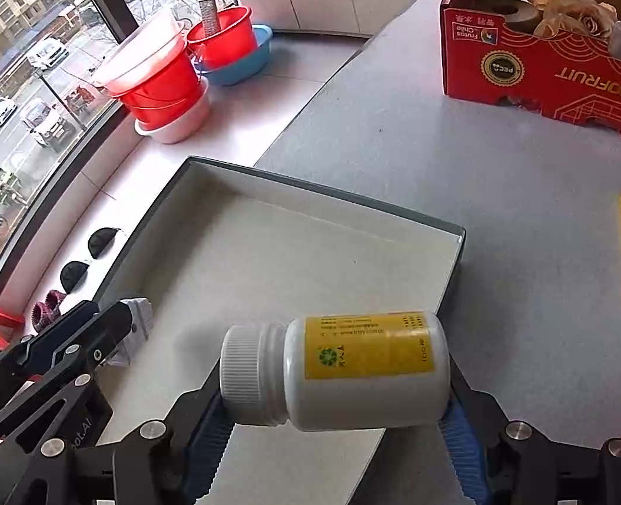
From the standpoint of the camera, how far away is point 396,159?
25.4 centimetres

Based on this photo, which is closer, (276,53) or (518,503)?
(518,503)

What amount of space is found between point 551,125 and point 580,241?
0.362 ft

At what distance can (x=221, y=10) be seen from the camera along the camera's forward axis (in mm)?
1278

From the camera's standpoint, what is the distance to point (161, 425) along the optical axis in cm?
7.5

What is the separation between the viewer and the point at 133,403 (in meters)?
0.21

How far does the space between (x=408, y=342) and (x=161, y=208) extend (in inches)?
8.61

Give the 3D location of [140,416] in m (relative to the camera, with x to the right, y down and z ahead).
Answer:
(-0.114, 0.106, 0.204)

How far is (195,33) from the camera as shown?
1.25m

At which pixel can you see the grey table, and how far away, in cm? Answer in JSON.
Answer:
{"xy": [539, 228], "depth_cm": 19.9}

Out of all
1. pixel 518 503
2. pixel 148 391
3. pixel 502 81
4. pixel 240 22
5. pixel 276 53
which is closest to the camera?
pixel 518 503

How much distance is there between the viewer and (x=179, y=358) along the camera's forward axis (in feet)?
0.71

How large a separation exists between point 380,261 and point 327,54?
1.32m

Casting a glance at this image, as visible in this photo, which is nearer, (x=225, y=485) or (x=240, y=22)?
(x=225, y=485)

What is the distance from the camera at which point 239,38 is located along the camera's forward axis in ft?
3.93

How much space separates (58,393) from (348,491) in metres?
0.14

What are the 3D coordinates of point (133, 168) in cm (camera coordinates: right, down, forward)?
(-69.8, -33.2, 128.1)

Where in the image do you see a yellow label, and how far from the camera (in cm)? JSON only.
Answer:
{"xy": [351, 369], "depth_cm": 8.7}

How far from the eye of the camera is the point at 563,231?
19.3 cm
